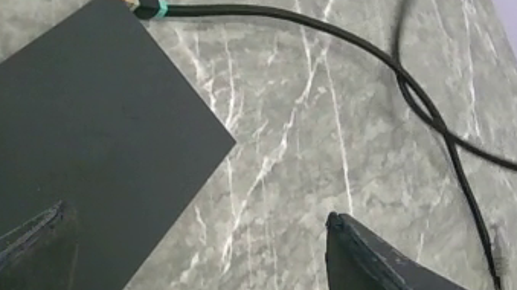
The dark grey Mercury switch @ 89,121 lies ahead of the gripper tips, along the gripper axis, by 9.0 cm.
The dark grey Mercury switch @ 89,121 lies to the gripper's left.
